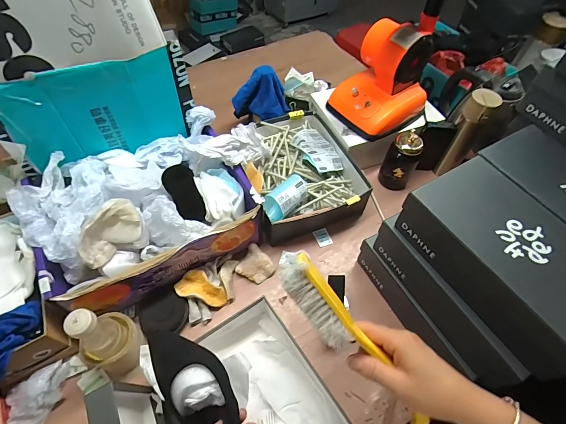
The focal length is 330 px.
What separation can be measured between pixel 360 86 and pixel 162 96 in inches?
18.01

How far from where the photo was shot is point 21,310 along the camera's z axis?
0.557 m

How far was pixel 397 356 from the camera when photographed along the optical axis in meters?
0.340

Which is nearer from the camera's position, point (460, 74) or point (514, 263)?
point (514, 263)

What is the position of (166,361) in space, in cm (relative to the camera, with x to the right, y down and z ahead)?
(-13.8, 17.6, 39.1)

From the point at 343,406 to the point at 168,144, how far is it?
0.621 m

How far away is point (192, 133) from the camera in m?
0.739

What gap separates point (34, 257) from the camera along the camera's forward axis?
584mm

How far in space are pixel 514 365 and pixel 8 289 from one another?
2.662 ft

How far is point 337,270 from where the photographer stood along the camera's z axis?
2.429ft

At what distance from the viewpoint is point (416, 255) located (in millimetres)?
557

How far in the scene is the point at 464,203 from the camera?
49.1 centimetres

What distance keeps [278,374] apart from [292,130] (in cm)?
59.5

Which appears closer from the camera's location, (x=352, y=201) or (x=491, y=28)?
(x=352, y=201)

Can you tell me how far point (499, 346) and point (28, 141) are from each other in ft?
2.836

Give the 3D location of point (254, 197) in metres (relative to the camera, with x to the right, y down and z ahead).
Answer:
(-0.056, -0.028, 0.662)

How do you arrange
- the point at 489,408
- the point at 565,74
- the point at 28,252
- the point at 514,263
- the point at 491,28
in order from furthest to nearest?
the point at 491,28, the point at 28,252, the point at 565,74, the point at 514,263, the point at 489,408

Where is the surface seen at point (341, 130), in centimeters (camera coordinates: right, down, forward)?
(14.6, -20.3, 83.0)

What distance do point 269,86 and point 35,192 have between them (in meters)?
0.554

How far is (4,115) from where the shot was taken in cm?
57.3

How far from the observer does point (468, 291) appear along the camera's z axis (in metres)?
0.498

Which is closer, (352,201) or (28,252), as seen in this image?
(28,252)

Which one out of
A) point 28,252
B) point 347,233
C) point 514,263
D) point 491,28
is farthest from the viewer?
point 491,28
